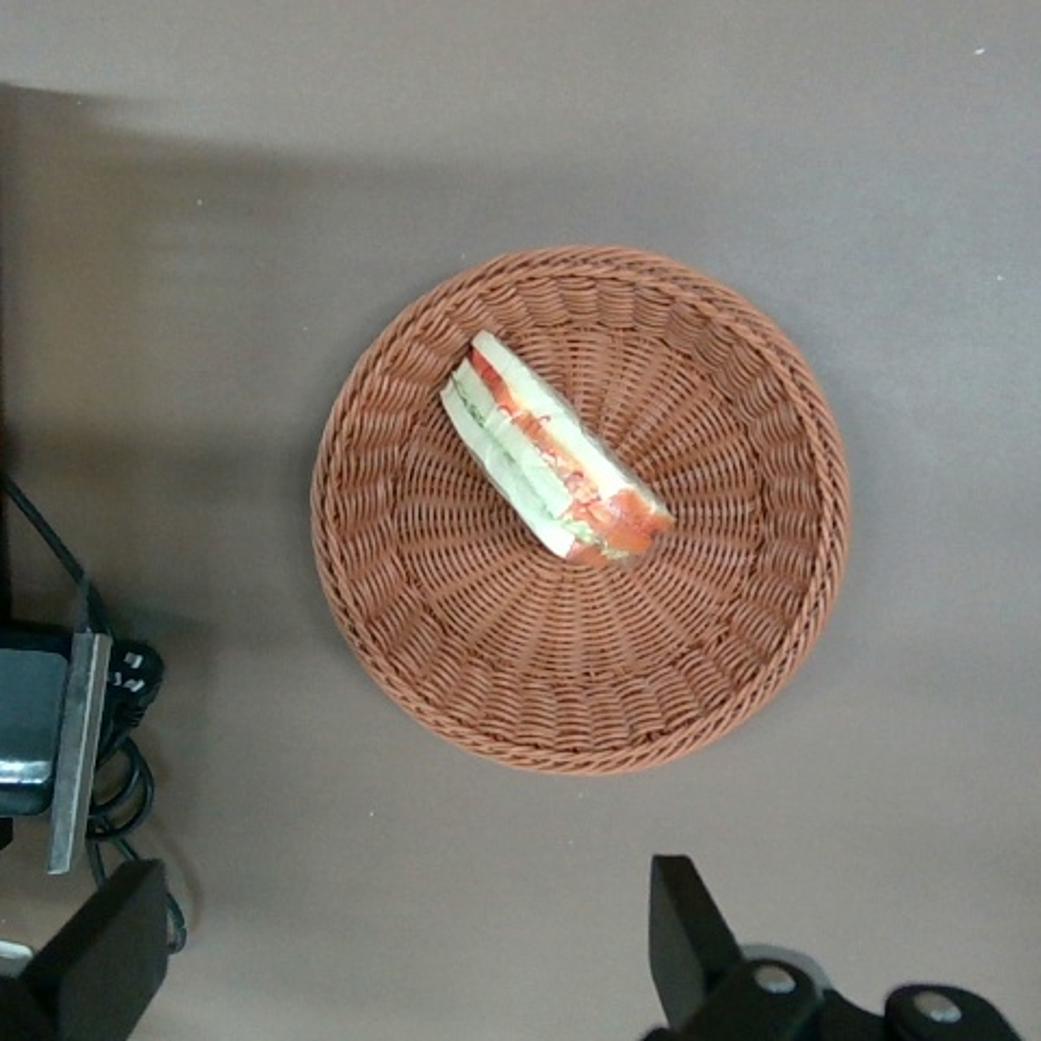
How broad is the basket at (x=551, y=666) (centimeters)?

About 29.4 cm

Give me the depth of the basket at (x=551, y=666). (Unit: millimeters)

About 518 mm

